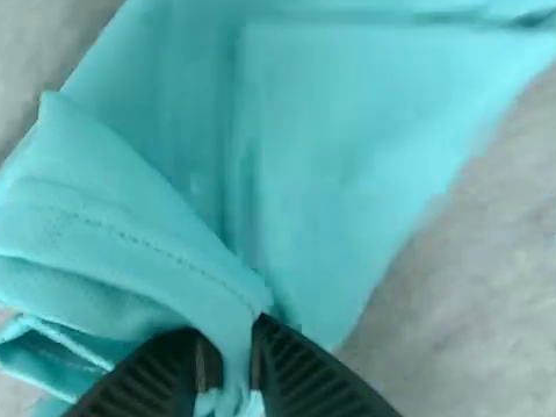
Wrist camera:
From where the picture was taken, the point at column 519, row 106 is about 191 millimetres away.
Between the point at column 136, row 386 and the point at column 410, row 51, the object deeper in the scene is the point at column 410, row 51.
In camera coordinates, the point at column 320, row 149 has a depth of 170 millimetres.
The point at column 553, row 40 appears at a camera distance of 166 millimetres.
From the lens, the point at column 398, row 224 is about 182 millimetres away.
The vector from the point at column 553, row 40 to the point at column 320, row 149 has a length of 77 millimetres.
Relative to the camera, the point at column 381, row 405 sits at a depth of 92 millimetres.
